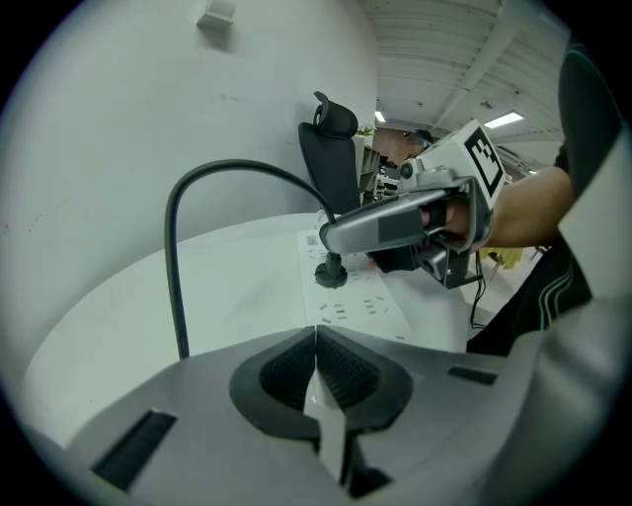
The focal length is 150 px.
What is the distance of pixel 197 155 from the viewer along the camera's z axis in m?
0.28

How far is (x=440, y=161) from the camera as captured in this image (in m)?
0.10

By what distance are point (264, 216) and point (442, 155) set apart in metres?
0.57

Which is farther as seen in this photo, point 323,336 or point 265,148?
point 265,148

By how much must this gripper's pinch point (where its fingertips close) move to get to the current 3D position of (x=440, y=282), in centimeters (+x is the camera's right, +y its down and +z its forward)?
(12.8, -2.0, 2.5)

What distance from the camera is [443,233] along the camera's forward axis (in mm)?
121

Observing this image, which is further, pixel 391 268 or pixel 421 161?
pixel 391 268

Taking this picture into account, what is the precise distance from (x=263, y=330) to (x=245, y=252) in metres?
0.15

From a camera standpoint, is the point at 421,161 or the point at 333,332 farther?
the point at 421,161

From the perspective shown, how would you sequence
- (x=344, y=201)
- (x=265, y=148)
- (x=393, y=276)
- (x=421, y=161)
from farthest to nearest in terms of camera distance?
(x=344, y=201) > (x=265, y=148) > (x=393, y=276) > (x=421, y=161)

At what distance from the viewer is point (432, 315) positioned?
16.0 cm

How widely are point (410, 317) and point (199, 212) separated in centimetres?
51.0

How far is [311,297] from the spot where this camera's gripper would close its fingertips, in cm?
5.3

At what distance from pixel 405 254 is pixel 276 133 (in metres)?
0.59

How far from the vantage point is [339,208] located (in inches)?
27.71

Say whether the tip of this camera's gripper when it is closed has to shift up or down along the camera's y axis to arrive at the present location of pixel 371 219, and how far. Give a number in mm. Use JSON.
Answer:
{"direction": "up", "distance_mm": 78}

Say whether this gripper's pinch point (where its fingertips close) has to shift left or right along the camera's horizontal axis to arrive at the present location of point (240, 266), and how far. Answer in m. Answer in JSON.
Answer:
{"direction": "left", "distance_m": 0.128}

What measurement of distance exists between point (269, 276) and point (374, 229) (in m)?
0.16

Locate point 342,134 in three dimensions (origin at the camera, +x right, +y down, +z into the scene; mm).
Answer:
(119, -570, 611)

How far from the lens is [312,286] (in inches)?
6.92

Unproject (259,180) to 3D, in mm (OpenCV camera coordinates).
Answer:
(-208, -256, 482)

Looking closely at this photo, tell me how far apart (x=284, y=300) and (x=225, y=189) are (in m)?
0.40

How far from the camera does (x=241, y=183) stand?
0.42 m

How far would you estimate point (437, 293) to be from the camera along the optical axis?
0.19 meters

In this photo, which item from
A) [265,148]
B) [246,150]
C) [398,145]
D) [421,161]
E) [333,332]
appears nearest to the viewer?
[333,332]

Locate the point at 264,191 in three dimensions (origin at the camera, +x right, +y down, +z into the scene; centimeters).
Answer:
(-20.1, -22.9, 52.0)

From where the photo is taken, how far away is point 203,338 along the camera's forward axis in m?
0.13
